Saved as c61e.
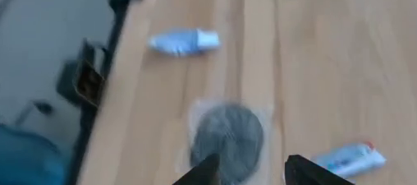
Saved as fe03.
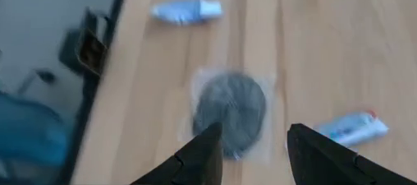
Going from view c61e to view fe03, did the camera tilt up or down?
down

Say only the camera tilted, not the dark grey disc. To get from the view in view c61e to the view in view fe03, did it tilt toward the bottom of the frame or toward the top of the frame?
toward the bottom of the frame

